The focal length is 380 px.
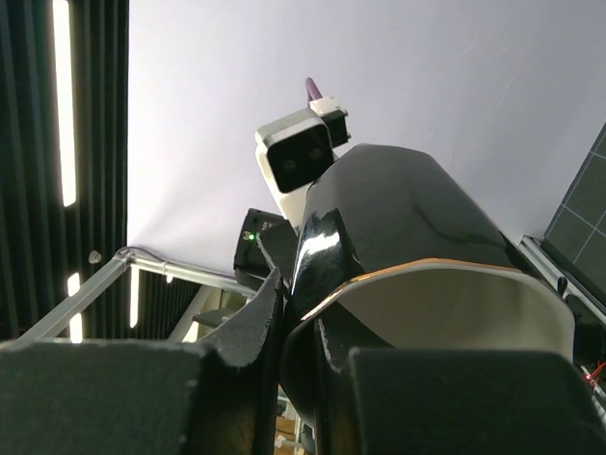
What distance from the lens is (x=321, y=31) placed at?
27.78 inches

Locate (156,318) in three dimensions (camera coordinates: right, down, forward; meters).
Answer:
(-1.575, 0.979, 4.043)

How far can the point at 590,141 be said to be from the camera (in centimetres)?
73.1

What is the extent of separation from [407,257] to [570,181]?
86.6 centimetres

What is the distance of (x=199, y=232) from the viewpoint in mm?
937

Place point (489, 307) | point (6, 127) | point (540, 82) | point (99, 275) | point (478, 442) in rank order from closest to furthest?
point (478, 442) < point (489, 307) < point (540, 82) < point (99, 275) < point (6, 127)

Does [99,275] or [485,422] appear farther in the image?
[99,275]

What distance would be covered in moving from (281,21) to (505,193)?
577mm

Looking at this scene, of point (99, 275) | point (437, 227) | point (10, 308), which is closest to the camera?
point (437, 227)

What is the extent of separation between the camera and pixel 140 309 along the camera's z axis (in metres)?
3.788

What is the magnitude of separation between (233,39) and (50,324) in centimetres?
66.5

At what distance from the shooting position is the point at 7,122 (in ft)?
6.707

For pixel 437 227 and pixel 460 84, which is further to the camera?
pixel 460 84

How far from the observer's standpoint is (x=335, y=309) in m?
0.100

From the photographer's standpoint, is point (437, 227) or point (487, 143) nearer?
point (437, 227)

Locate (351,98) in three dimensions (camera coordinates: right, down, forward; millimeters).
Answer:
(96, -258, 755)

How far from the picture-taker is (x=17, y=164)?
2160 mm

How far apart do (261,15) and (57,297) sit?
2.765 meters

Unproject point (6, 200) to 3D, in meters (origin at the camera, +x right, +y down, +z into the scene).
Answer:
(-1.766, -0.158, 2.224)

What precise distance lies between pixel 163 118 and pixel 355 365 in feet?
2.869

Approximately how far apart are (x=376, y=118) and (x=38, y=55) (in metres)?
2.160

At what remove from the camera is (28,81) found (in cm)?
199.9

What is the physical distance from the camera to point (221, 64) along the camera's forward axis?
752 mm
